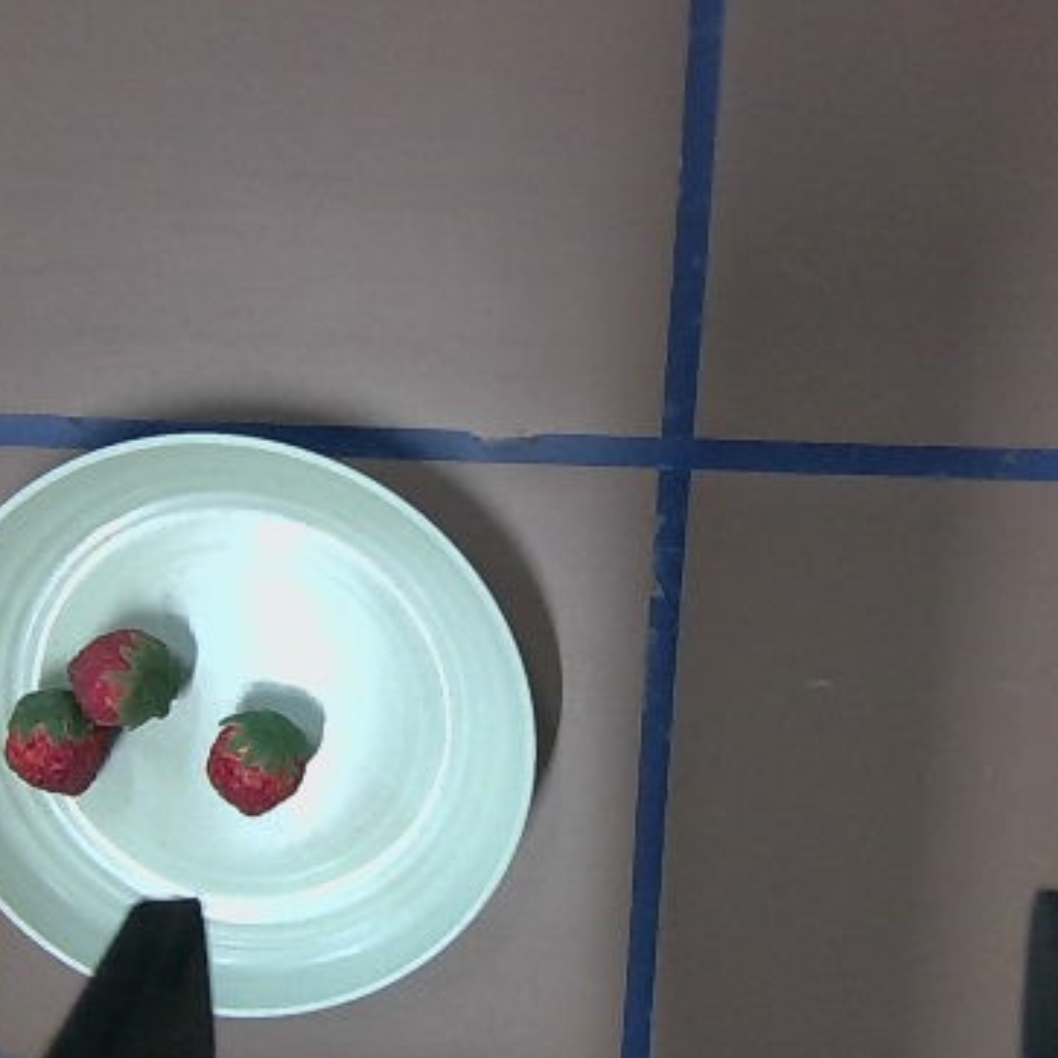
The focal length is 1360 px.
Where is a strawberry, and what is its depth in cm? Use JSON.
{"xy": [263, 750], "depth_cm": 42.0}
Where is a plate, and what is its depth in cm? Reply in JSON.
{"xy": [313, 601], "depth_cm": 43.0}
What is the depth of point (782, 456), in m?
0.41
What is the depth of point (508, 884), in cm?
46.2
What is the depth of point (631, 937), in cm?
46.5
